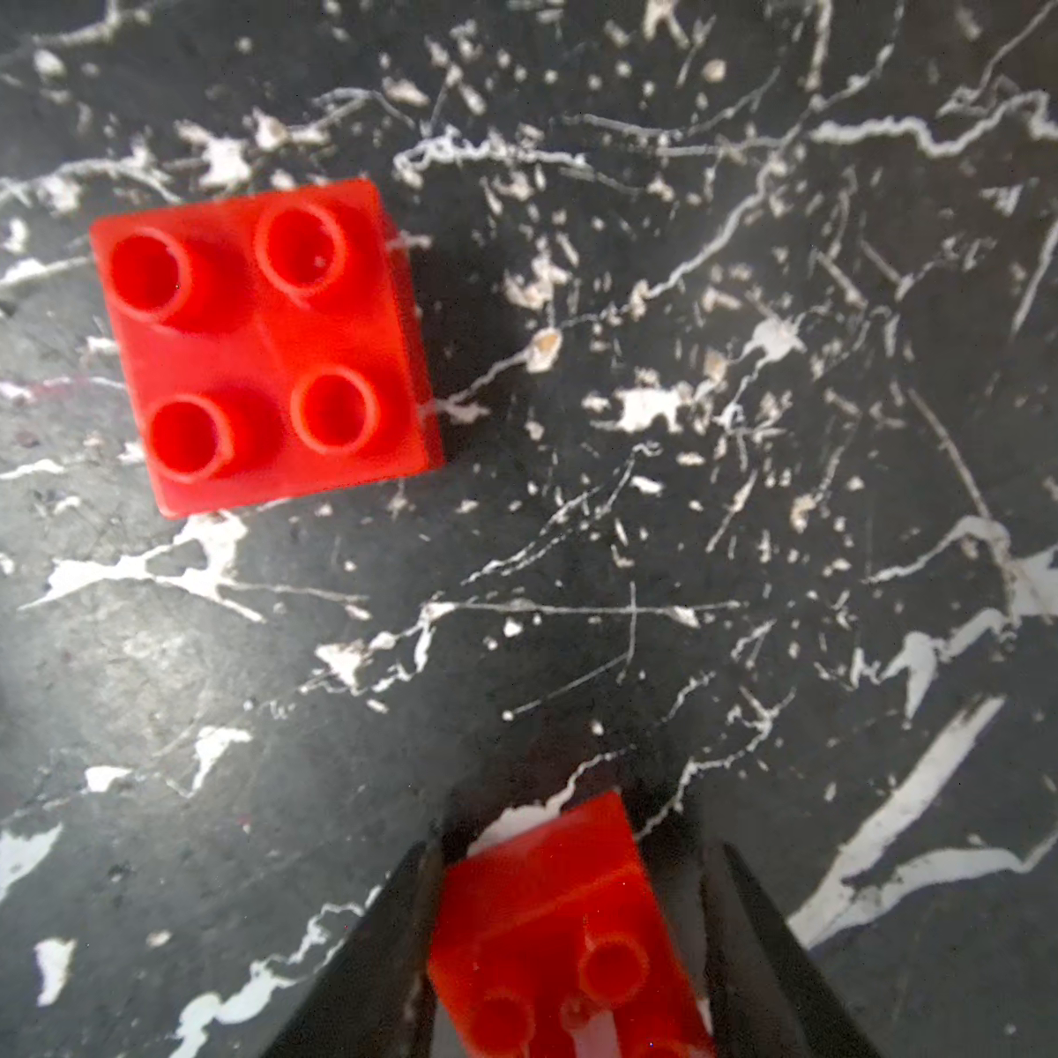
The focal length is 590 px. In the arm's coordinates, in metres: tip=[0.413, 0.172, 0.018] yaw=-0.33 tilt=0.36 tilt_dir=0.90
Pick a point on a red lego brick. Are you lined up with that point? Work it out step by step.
Red lego brick: pixel (553, 945)
Spot straight below the gripper: (576, 876)
Error right in the picture ≈ -0.005 m
Error up in the picture ≈ 0.002 m
Picture right, in the arm's axes = (cos(yaw), sin(yaw)) = (cos(-0.33), sin(-0.33)) = (0.946, -0.324)
Picture up, in the arm's axes = (-sin(yaw), cos(yaw)) = (0.324, 0.946)
Move = error right × picture right + error up × picture up = -0.005 × (0.946, -0.324) + 0.002 × (0.324, 0.946) = (-0.004, 0.004) m
New position = tip + move = (0.413, 0.172) + (-0.004, 0.004) = (0.409, 0.176) m
Length of the move = √((-0.004)² + 0.004²) = 0.006 m
Lined up (within 0.02 m)? 0.006 < 0.02, so yes
